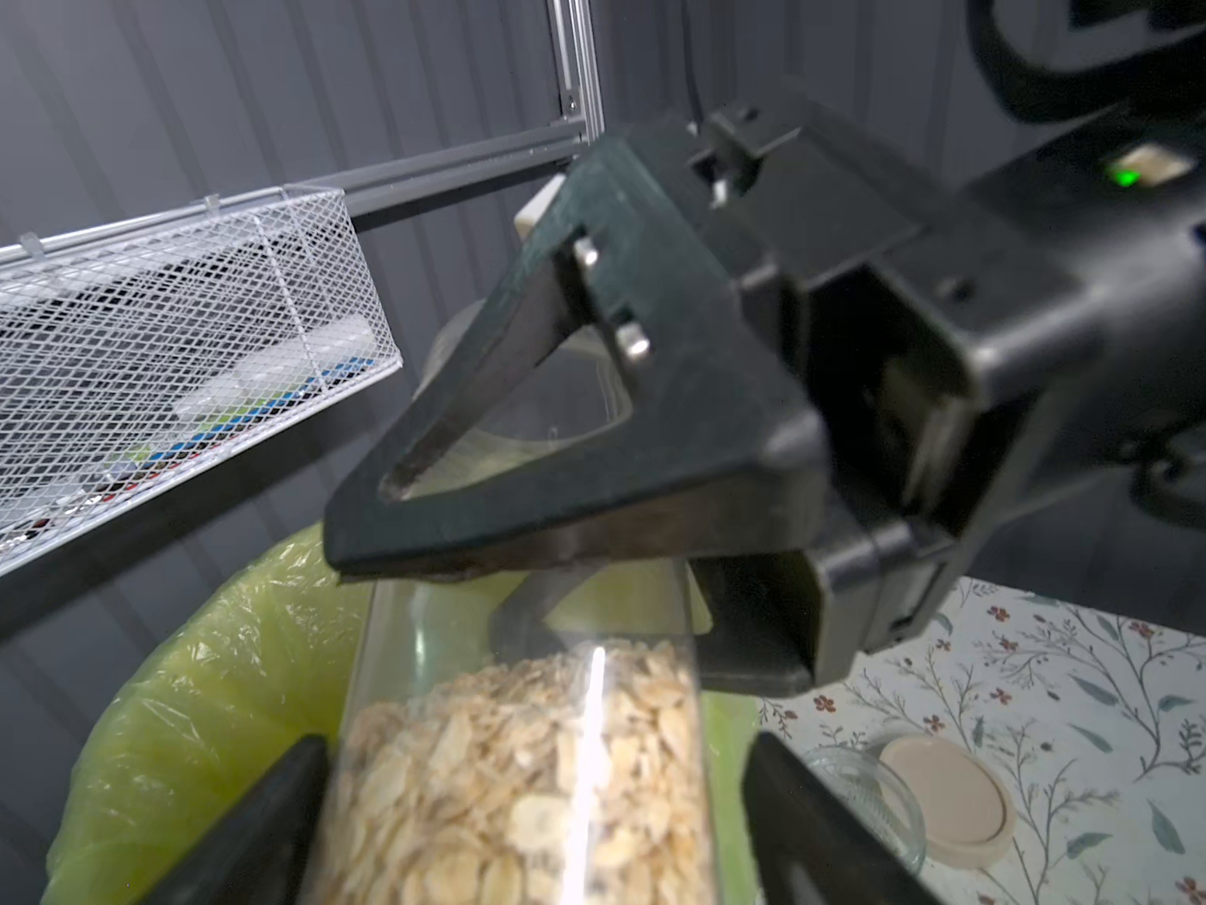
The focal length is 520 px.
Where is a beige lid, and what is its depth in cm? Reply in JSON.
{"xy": [965, 803], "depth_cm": 36.9}
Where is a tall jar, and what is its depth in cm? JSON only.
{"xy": [515, 806], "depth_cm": 7.0}
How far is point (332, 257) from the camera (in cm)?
31.8
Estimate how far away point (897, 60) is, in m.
0.422
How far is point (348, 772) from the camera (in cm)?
7.9
